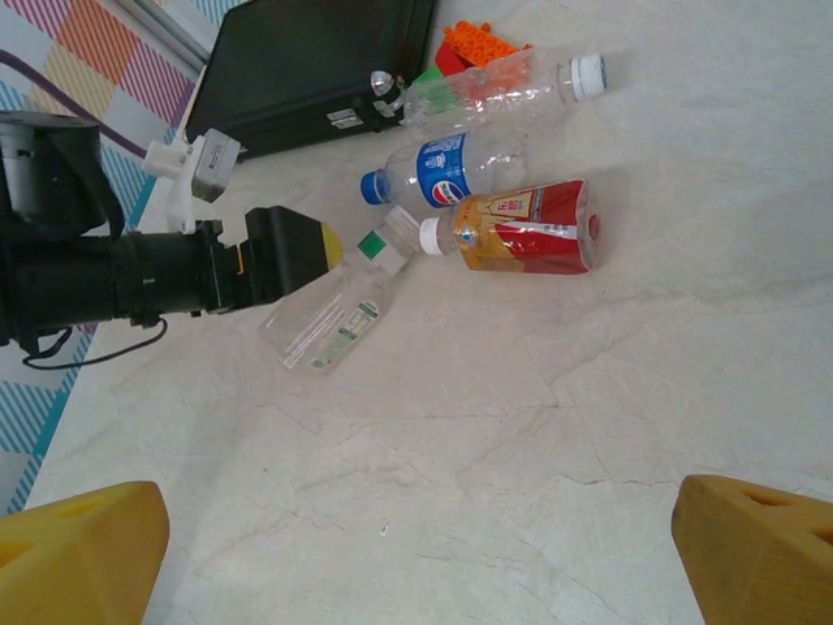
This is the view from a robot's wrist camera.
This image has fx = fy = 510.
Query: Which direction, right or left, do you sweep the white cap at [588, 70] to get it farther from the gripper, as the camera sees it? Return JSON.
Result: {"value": "right"}
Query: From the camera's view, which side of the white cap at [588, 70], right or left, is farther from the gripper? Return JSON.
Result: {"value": "right"}
